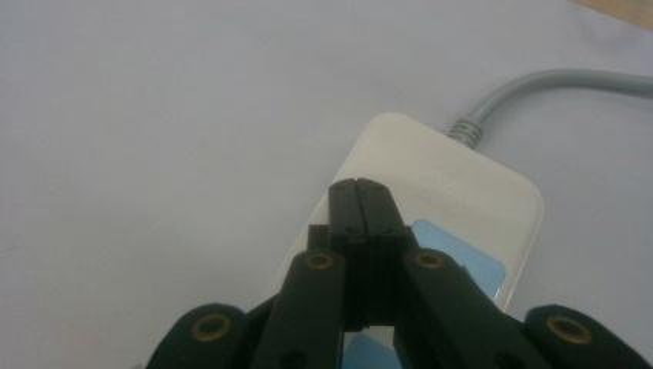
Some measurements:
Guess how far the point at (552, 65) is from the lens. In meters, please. The depth is 0.167m.
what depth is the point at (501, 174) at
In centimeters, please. Roughly 11.8cm.
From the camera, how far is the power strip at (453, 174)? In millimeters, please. 118mm from the camera.
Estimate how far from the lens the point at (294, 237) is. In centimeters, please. Looks like 14.1cm.
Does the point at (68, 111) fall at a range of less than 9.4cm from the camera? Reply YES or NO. NO.
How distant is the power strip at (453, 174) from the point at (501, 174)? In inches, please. About 0.7in.
